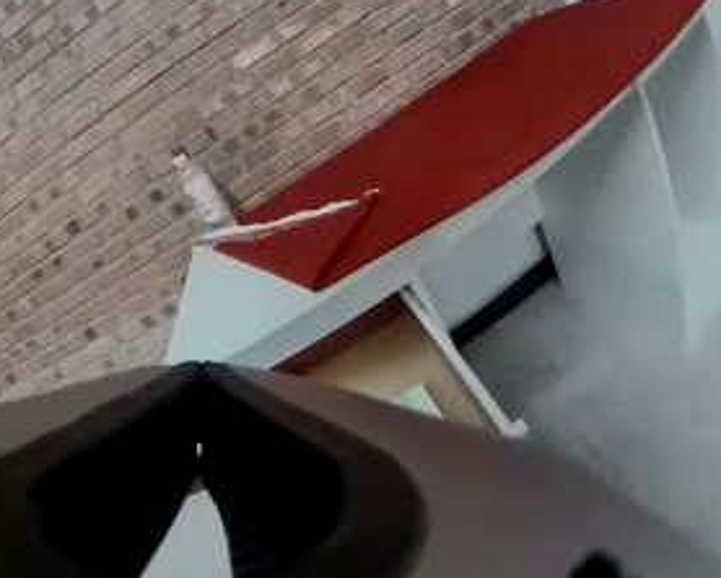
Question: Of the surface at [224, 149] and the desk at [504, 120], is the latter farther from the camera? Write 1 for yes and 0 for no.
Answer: 0

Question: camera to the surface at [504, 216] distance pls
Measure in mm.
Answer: 1082 mm.

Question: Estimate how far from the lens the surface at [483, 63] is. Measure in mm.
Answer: 954 mm.

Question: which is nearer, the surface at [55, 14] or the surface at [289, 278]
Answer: The surface at [289, 278].

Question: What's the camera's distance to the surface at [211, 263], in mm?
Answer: 778 mm.

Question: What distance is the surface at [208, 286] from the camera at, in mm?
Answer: 680 mm.

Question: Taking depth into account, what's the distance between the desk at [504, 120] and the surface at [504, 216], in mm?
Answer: 512 mm.

